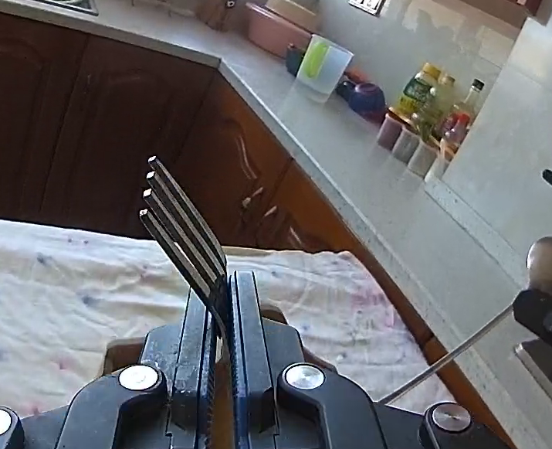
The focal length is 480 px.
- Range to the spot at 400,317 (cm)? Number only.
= 67.2
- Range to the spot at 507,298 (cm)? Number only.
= 76.0
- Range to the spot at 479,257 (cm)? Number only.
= 86.1
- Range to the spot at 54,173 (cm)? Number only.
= 125.4
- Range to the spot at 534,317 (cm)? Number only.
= 20.9
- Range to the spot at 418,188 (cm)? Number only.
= 104.6
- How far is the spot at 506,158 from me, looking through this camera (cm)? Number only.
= 89.6
